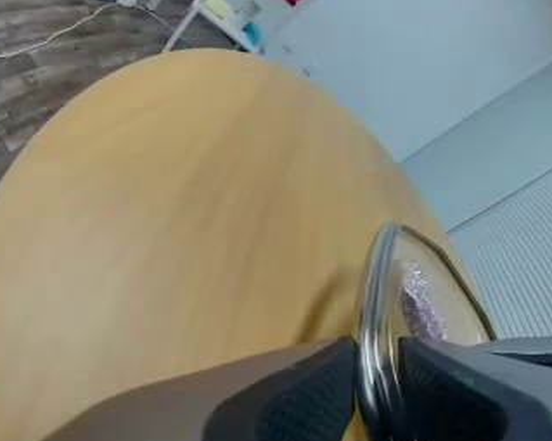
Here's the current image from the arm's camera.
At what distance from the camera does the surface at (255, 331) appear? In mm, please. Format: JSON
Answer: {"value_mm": 135}
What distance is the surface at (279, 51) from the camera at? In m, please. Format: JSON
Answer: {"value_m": 1.983}
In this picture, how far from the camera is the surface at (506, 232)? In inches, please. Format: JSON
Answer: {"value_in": 31.4}
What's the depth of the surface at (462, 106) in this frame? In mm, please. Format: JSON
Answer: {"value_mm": 1681}
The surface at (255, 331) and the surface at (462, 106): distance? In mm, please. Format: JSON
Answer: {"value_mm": 2400}
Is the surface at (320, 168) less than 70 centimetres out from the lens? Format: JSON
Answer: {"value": true}
